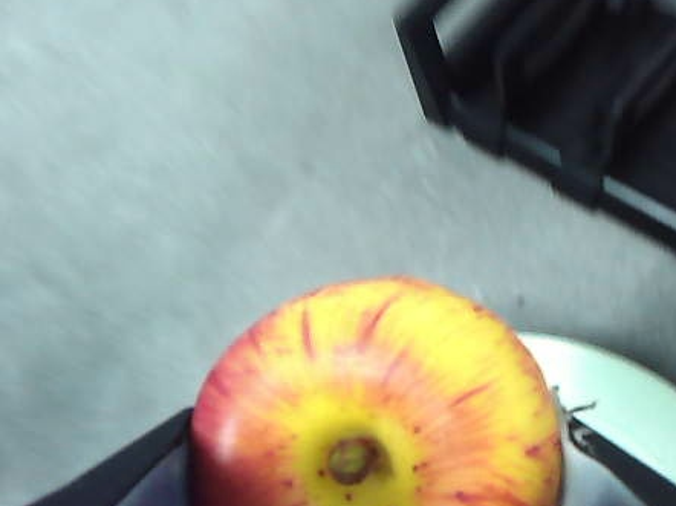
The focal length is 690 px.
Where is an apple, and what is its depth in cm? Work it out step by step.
Pixel: (377, 460)
Opposite edges: (191, 481), (560, 452)
Size in the image = sqrt((560 - 191)**2 + (481 - 452)**2) = 370 px
Actual size ~ 6.2 cm
Depth = focal length * actual size / size in the image = 690 * 6.2 / 370 = 11.6 cm
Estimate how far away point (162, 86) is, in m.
0.44
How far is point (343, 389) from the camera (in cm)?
11.2
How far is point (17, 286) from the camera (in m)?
0.41
